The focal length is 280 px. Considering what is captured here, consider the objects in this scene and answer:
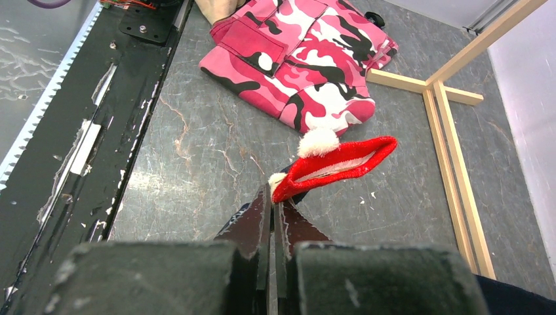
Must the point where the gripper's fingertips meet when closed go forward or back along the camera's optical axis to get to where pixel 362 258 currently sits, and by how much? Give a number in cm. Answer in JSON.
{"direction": "back", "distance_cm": 11.7}

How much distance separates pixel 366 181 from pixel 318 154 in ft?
1.20

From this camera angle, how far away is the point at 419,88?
22.18 inches

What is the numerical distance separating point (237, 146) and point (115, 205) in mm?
172

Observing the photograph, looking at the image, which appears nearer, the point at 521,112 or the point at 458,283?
the point at 458,283

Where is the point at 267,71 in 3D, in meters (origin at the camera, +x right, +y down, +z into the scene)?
(-0.015, -0.138, 0.448)

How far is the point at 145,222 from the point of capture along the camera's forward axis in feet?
1.12

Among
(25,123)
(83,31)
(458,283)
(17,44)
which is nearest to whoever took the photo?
(458,283)

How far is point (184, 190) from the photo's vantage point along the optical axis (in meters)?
0.37

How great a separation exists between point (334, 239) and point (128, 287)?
1.298ft

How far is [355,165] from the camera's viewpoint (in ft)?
0.43

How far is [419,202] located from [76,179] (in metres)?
0.50

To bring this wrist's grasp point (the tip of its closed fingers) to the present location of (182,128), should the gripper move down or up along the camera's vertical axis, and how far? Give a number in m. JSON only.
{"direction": "up", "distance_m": 0.059}

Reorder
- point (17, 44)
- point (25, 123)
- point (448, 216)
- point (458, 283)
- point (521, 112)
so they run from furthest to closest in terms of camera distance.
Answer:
1. point (521, 112)
2. point (448, 216)
3. point (17, 44)
4. point (25, 123)
5. point (458, 283)

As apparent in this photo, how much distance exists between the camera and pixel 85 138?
1.176ft

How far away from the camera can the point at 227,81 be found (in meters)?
0.43

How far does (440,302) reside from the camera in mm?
30

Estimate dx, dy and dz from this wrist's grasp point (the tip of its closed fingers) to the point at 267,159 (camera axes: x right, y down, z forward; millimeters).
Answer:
(-11, -15, 271)

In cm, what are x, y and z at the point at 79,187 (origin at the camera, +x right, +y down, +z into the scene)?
(-23.5, 3.4, 33.6)

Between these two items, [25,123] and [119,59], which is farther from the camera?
[119,59]

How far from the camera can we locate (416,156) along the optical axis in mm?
506

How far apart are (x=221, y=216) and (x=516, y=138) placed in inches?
25.69

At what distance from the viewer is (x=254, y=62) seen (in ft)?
1.46

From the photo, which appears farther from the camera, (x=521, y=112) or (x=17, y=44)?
(x=521, y=112)

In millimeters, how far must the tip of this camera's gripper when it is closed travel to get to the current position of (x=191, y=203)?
245

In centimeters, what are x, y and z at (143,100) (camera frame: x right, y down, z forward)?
(-19.0, -8.3, 40.2)

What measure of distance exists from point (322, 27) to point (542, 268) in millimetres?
568
